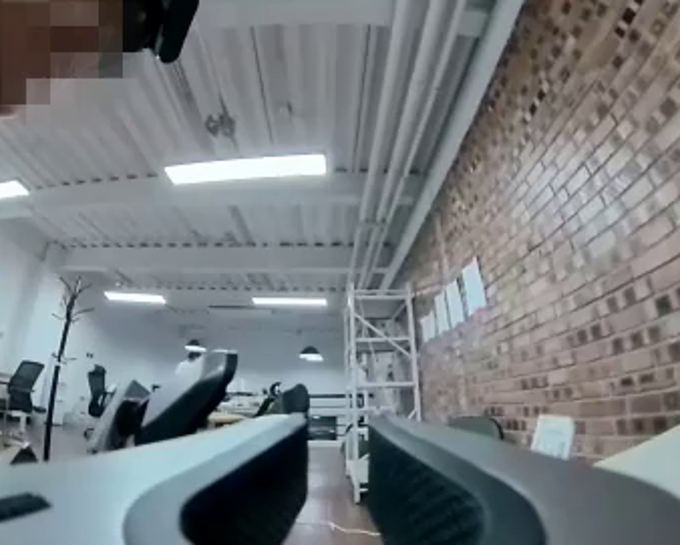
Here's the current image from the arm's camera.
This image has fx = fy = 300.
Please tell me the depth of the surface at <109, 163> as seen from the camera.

100.2 inches

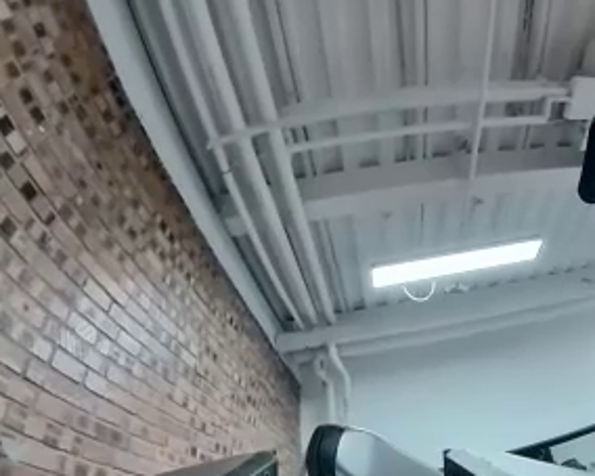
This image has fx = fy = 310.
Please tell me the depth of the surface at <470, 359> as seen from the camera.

100.6 inches

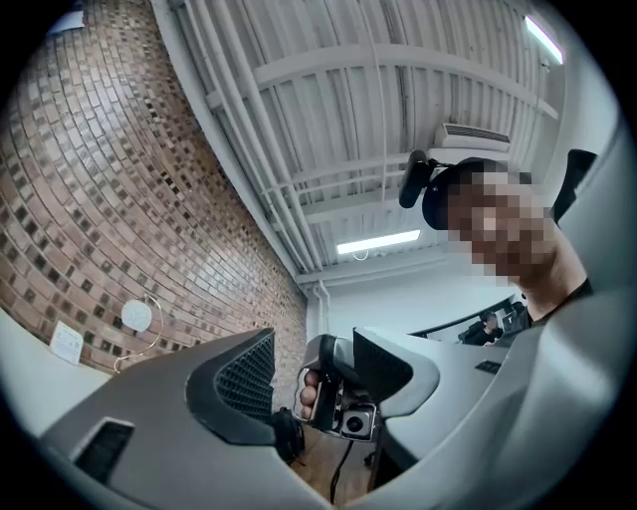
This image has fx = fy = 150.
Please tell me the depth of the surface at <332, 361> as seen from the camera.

4.0 inches

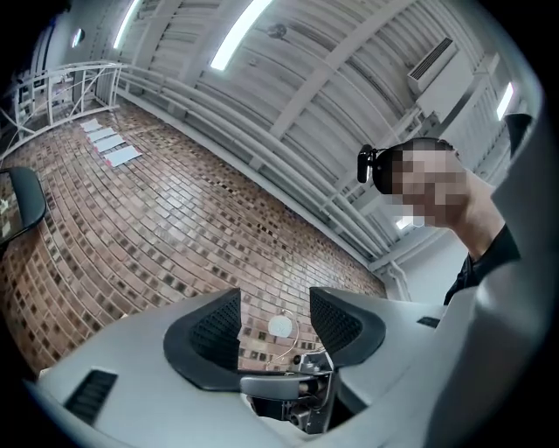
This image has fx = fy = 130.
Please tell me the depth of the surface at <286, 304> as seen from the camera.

33.5 inches

